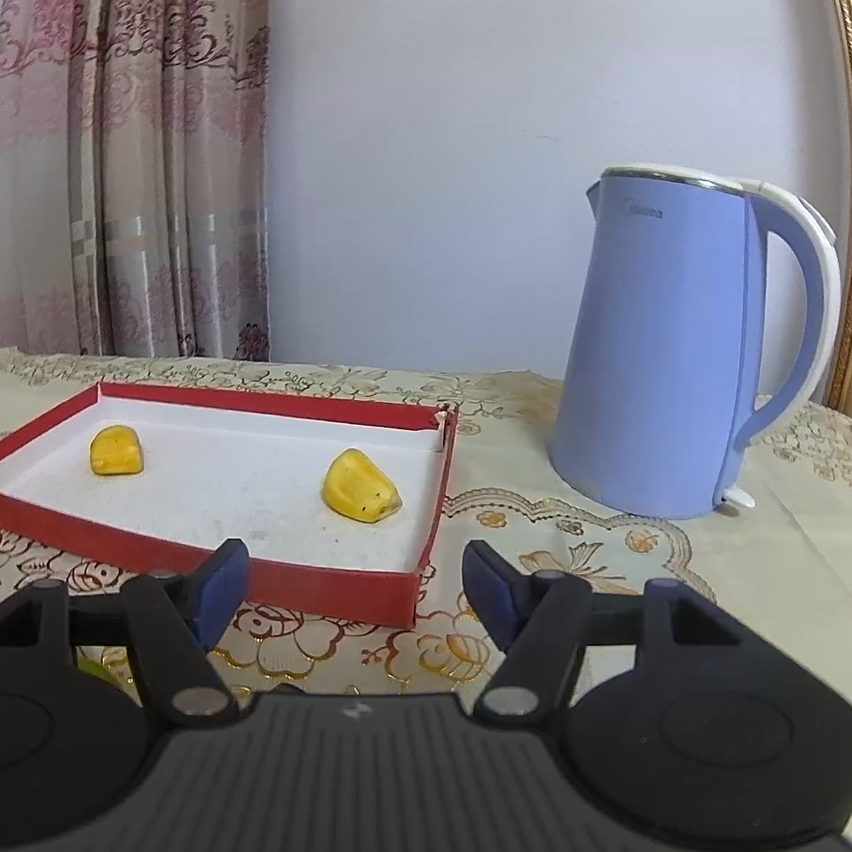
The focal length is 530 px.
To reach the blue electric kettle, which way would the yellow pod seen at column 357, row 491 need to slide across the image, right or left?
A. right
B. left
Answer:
A. right
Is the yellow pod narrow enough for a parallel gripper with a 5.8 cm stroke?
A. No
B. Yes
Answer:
B. Yes
